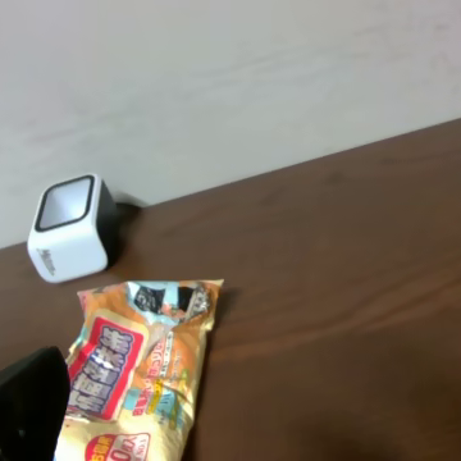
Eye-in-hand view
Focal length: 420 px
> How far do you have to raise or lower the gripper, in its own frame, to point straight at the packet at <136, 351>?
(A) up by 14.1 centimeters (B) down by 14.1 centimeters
B
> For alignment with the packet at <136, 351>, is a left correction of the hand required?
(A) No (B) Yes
B
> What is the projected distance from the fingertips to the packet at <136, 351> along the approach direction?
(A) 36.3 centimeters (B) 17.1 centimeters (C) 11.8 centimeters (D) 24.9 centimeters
B
